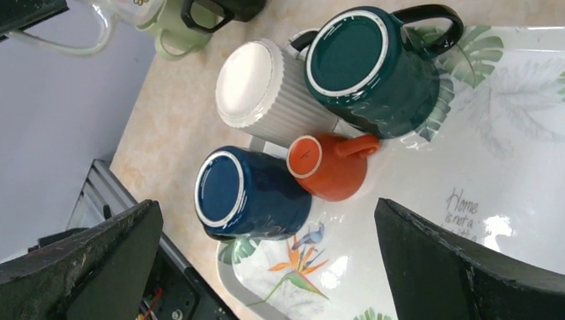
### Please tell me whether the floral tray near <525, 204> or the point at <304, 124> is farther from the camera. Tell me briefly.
It's the point at <304, 124>.

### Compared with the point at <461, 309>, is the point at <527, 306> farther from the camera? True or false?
false

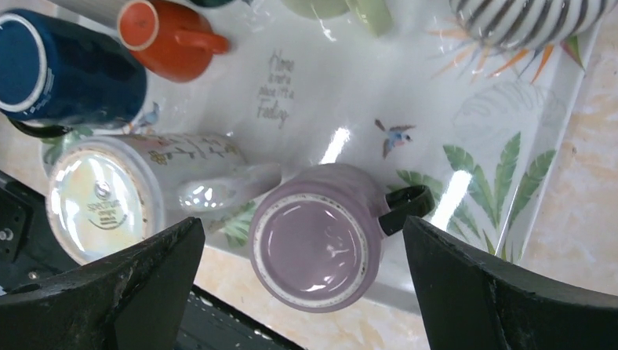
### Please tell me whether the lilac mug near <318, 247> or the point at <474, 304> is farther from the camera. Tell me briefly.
It's the lilac mug near <318, 247>.

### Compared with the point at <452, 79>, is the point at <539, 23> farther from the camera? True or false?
false

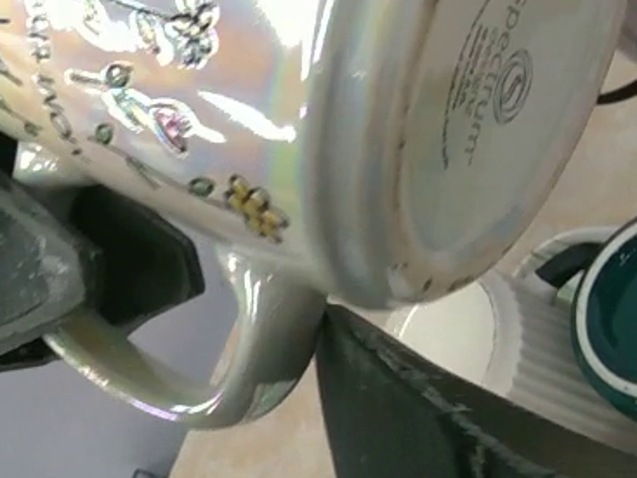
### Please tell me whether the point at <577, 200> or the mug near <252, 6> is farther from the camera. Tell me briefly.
It's the point at <577, 200>.

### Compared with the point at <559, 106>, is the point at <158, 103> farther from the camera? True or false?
false

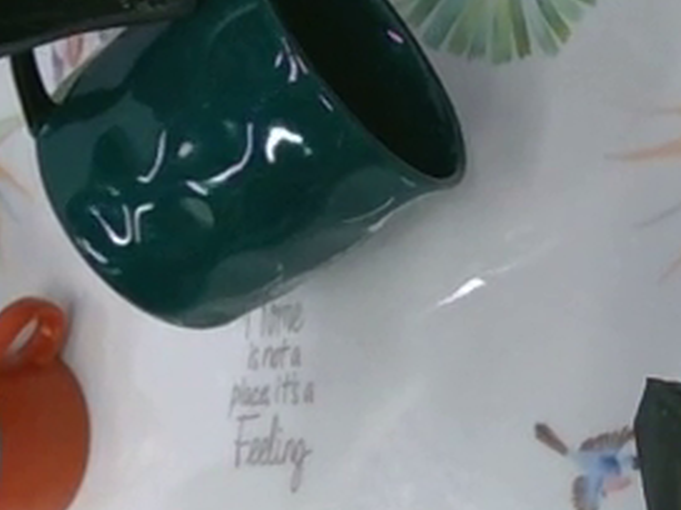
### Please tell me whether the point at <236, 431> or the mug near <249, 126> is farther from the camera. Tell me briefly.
It's the point at <236, 431>.

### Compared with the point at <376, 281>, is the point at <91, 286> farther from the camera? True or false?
true

